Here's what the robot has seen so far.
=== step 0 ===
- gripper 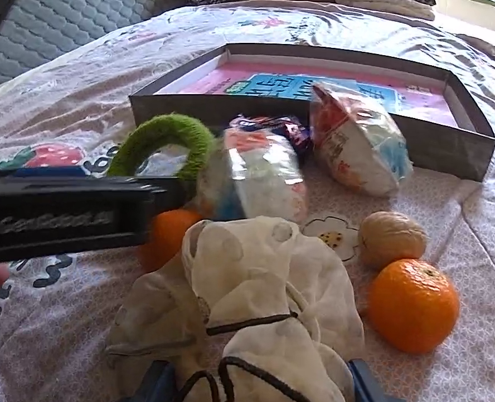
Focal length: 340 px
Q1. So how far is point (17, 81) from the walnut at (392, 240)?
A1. 781mm.

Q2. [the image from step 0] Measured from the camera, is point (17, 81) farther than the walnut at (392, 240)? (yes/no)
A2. Yes.

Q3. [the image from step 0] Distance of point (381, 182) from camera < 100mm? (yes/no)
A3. No.

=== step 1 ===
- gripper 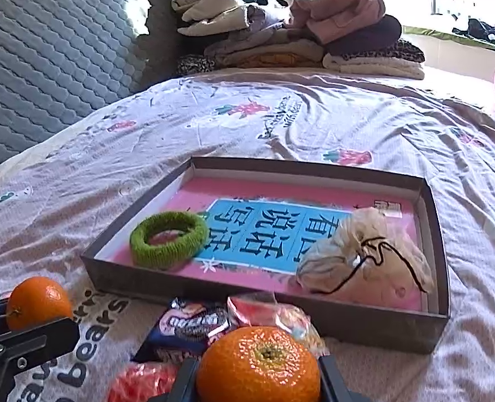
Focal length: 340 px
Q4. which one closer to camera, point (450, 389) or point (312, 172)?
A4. Point (450, 389).

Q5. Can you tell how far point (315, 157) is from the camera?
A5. 495mm.

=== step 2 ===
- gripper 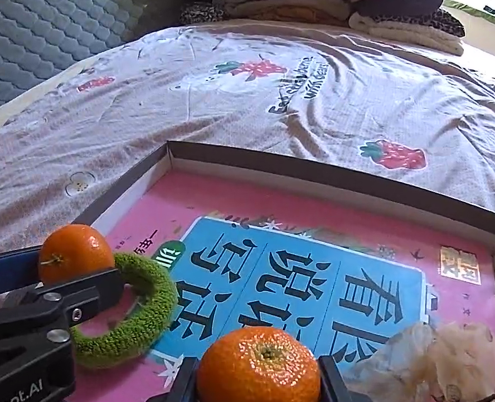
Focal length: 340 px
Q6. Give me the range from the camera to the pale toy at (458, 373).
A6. 101mm.

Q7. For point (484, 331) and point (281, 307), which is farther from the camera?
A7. Point (281, 307).

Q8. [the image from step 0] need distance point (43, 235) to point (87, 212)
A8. 15mm.

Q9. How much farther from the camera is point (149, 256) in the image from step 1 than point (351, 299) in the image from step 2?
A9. 98mm.

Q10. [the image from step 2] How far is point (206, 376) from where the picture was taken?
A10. 90mm.

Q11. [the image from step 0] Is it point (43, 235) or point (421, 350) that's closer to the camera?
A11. Point (43, 235).

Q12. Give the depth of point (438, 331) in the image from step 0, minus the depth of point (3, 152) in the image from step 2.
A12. -266mm.

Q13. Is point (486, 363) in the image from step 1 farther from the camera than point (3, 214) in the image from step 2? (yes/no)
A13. No.

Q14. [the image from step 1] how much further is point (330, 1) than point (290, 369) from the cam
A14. 1019mm.

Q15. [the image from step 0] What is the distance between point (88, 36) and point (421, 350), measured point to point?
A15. 1085mm.

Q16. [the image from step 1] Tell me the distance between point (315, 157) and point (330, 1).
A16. 952mm.

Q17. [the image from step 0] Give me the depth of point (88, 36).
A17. 863mm.

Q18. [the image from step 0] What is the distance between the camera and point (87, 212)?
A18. 92mm.

